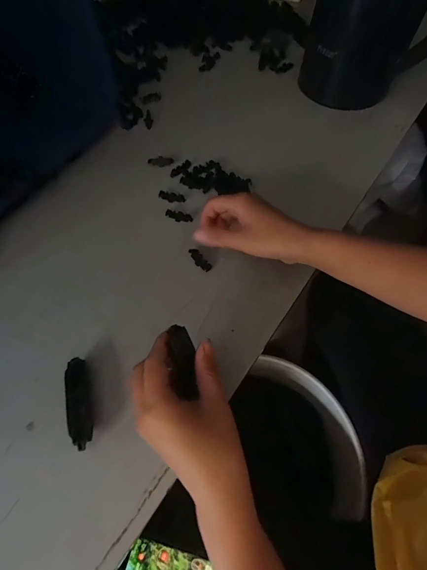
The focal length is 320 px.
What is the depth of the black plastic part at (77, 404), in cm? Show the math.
Edges: (76, 357), (82, 451)
Physical size ~ 8.7 cm
Apparent size = sqrt((82 - 76)**2 + (451 - 357)**2) = 94 px
Depth = focal length * physical size / apparent size = 320 * 8.7 / 94 = 29.6 cm
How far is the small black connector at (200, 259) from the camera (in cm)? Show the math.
Edges: (189, 249), (209, 271)
Physical size ~ 3.5 cm
Apparent size = sqrt((209 - 189)**2 + (271 - 249)**2) = 30 px
Depth = focal length * physical size / apparent size = 320 * 3.5 / 30 = 37.3 cm
